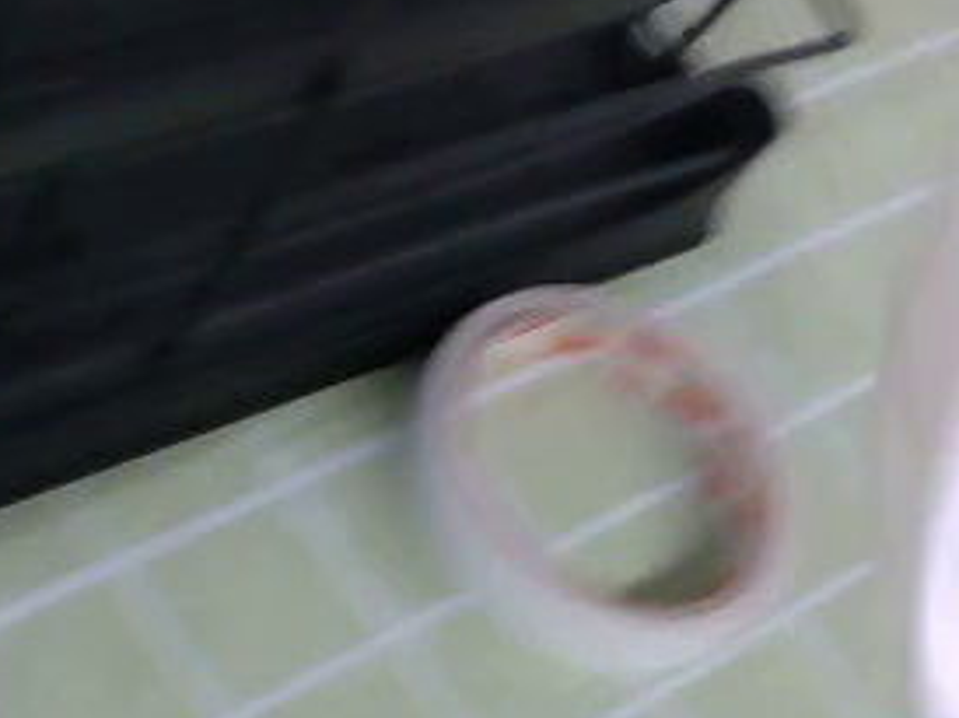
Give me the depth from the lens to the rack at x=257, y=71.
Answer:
approx. 34.0 centimetres
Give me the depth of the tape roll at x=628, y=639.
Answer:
approx. 46.0 centimetres
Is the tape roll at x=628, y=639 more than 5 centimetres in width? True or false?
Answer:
true
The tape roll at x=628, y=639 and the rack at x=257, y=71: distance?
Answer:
approx. 17.1 centimetres
